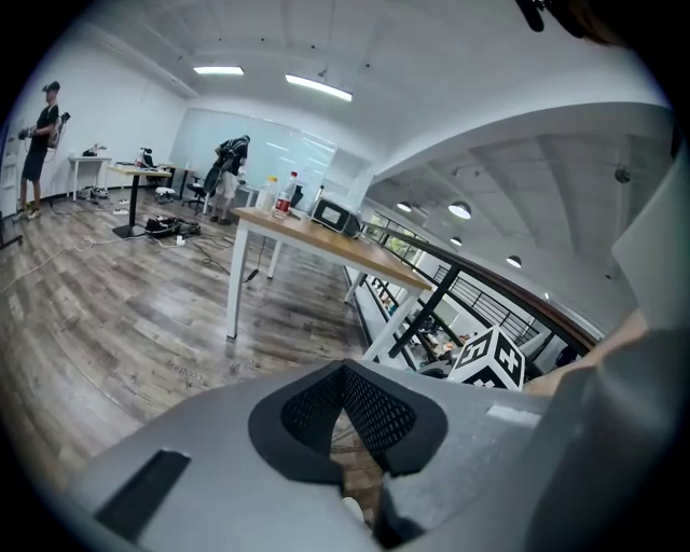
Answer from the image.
**Question:** Estimate the distance between the camera and the point at (380, 226).
**Answer:** 8.0 ft

**Question:** From this vantage point, how far off is the point at (259, 211)?
**Answer:** 2.1 ft

**Question:** Give the depth of the point at (470, 170) relative to the camera.
**Answer:** 9.8 ft

**Question:** Is the point at (375, 154) nearer to the point the photo was taken from than the point at (264, 239)? Yes or no?
**Answer:** No

**Question:** At what distance from the camera does the point at (251, 165) appear?
**Answer:** 10.0 ft

**Question:** depth of the point at (246, 165)
**Answer:** 9.9 ft

**Question:** How far apart are the point at (264, 239) and the point at (375, 154) in real space, point to point?
**Answer:** 10.3 ft

**Question:** For the log: distance between the point at (380, 226) and the point at (246, 165)?
**Answer:** 11.3 ft

